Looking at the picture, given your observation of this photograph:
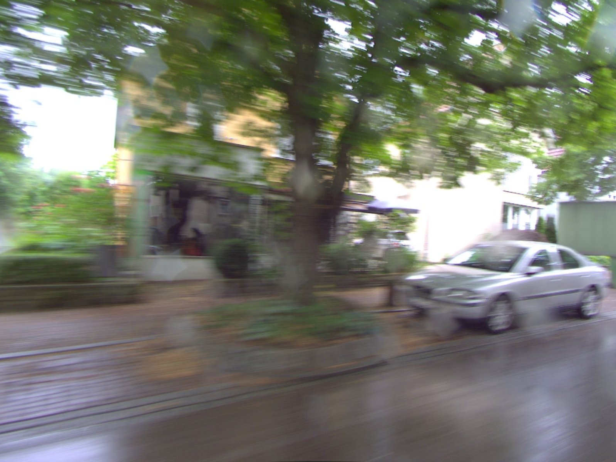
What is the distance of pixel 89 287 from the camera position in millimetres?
6896

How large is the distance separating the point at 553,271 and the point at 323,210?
4.43 meters

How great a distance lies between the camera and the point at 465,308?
5781 millimetres

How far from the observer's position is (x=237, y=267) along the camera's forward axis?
8346mm

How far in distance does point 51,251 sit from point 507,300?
26.8 ft

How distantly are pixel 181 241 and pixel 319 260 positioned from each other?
6352 millimetres

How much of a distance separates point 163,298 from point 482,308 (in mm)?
5875

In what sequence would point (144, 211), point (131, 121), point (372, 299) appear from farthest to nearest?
point (144, 211) > point (372, 299) > point (131, 121)

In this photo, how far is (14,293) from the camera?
21.1ft

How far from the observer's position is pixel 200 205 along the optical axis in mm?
15937

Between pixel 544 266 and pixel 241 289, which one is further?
pixel 241 289

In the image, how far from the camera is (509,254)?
847 cm

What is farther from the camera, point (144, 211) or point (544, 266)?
point (144, 211)

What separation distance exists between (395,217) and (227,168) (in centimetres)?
513

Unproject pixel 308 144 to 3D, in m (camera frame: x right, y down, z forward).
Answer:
(0.01, -1.24, 5.66)

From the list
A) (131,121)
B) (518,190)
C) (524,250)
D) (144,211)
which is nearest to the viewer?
(131,121)

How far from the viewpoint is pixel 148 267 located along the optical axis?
9.62 meters

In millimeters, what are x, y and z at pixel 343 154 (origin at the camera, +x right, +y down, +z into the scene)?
(545, -1114, 5721)

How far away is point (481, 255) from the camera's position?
807cm

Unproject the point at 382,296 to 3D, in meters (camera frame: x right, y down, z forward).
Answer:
(1.52, 1.27, 7.63)

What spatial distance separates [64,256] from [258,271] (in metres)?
3.81

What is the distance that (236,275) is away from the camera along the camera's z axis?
8.54 metres

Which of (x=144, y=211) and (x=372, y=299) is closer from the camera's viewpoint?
(x=372, y=299)
